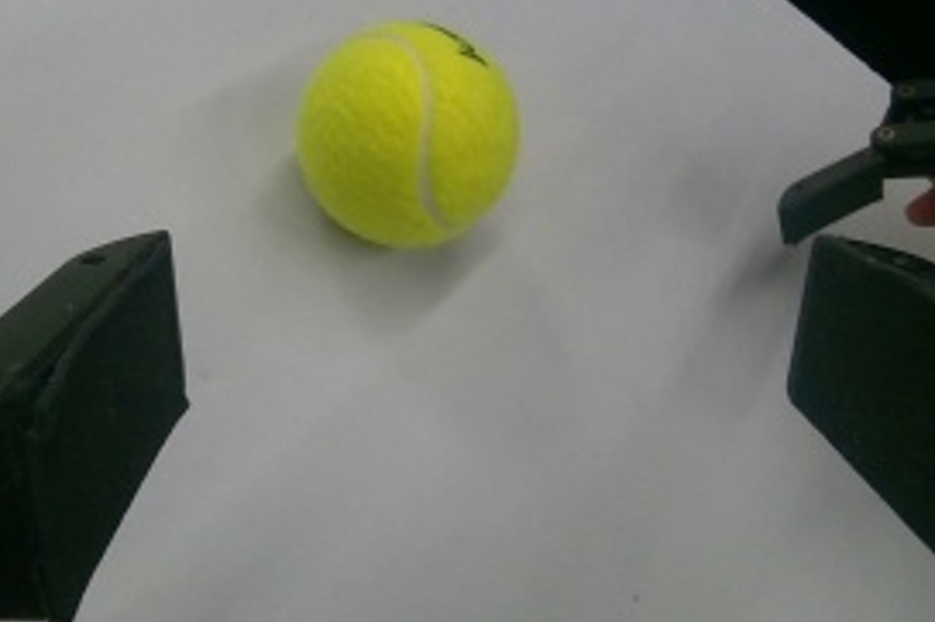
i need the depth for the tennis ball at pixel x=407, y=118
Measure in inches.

8 in

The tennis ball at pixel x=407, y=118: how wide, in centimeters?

6 cm

